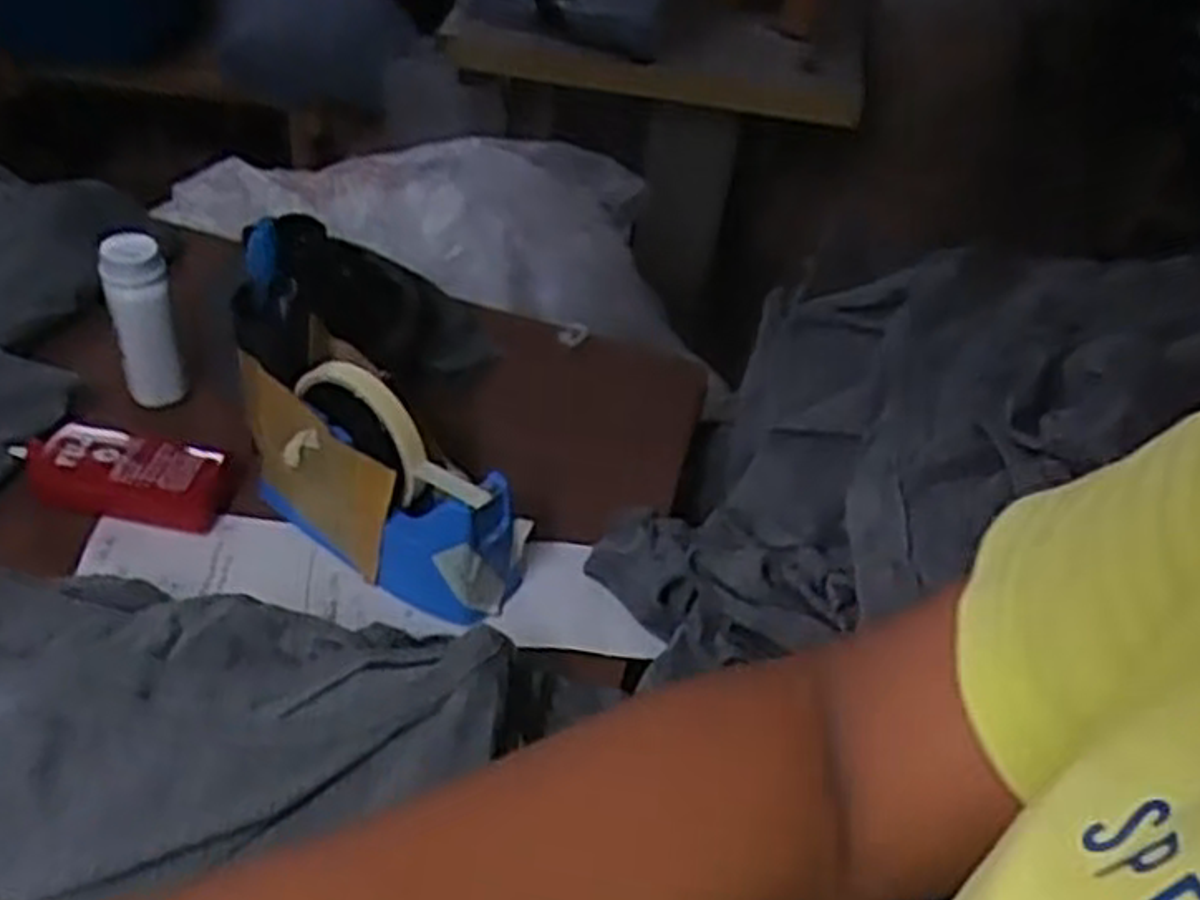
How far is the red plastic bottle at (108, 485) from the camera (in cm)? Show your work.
Edges: (11, 453), (231, 493)
Real size ≈ 12.7 cm
Apparent size = √((231 − 11)² + (493 − 453)²) = 224 px
Focal length ≈ 1140 px
Distance from the camera = focal length × real size ÷ apparent size = 1140 × 12.7 ÷ 224 = 64.6 cm
